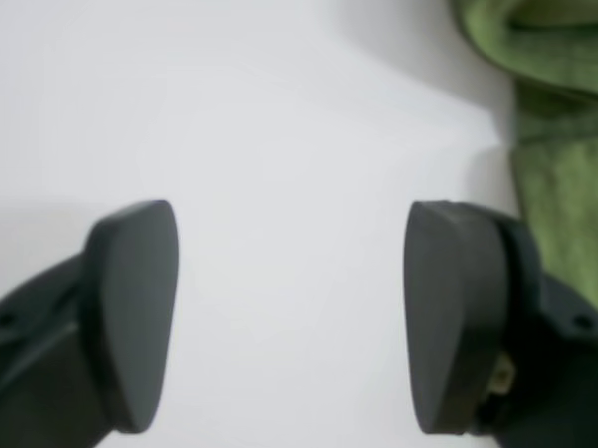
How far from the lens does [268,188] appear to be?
0.185 metres

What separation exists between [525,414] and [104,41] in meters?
0.169

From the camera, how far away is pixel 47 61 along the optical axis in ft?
0.617

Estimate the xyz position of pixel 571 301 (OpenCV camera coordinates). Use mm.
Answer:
(41, 12, 81)

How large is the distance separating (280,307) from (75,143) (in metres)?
0.091

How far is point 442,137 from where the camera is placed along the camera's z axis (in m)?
0.177

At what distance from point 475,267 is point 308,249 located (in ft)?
0.358

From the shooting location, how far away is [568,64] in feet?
0.546

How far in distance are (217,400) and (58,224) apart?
0.086 metres

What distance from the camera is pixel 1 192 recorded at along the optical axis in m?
0.197

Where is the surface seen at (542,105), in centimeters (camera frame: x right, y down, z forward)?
(7.6, -3.7, 17.3)

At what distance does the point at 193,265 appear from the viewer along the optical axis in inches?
7.56

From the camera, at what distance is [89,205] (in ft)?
0.635

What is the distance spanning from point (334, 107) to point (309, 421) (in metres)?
0.112

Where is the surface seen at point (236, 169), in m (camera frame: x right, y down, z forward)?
(-0.021, -0.018, 0.186)

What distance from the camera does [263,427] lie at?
0.197 meters

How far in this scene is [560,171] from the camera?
17.3 centimetres

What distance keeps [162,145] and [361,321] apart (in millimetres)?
91
